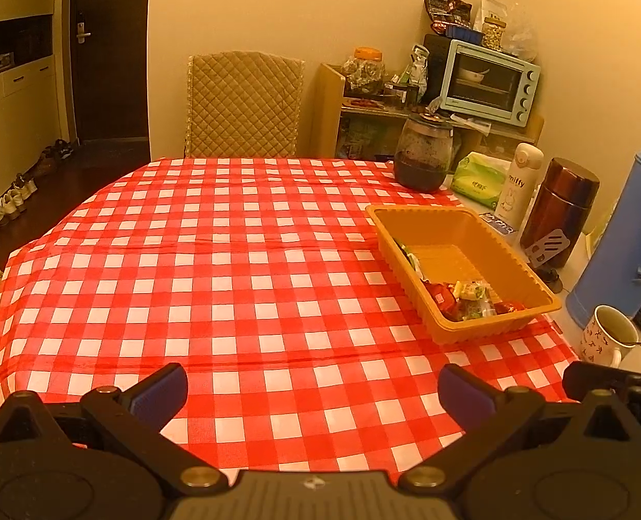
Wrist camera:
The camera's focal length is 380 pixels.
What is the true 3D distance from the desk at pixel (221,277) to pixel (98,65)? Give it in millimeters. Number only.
3060
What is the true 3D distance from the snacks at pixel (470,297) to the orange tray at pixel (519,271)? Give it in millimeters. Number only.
100
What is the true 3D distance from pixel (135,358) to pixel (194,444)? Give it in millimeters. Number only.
128
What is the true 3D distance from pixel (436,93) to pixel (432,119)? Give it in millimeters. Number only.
732
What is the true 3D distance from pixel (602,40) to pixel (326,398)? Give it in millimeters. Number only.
1462
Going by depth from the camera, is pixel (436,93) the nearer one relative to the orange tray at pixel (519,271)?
no
